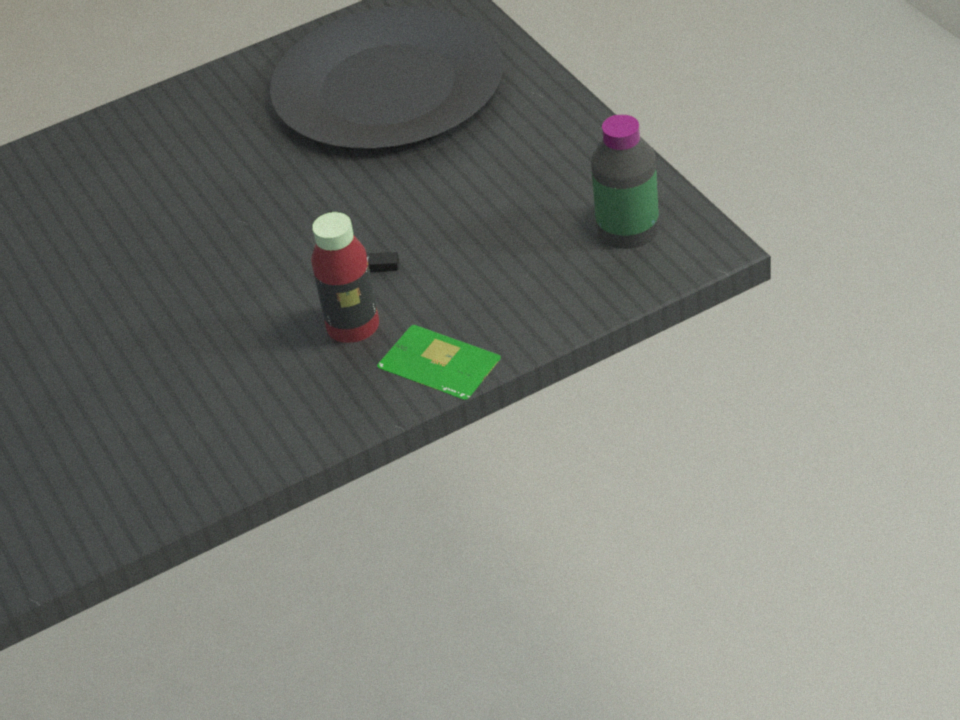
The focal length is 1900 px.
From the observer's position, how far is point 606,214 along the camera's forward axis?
1.575 metres

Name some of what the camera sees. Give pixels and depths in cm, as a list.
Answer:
- plug (383, 262): 159.9 cm

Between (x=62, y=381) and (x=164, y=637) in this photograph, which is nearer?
(x=62, y=381)

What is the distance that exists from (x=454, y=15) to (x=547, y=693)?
3.093 feet

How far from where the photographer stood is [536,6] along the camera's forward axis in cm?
347.2

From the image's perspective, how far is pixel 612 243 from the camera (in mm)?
1594

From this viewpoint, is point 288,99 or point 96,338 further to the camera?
point 288,99

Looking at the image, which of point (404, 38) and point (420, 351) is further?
point (404, 38)

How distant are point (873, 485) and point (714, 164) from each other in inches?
28.67

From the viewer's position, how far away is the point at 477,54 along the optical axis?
5.883 feet

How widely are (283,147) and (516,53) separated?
244 mm

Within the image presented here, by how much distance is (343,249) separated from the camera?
1.490 metres

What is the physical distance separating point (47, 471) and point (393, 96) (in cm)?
51.1

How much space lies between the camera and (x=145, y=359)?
156.0 cm

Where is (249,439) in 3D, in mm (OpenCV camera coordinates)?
(-179, 62, 1482)

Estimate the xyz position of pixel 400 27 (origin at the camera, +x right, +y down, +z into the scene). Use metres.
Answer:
(-0.077, -0.322, 1.841)

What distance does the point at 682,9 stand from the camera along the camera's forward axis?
3.416 m

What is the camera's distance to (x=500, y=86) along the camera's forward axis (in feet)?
5.818
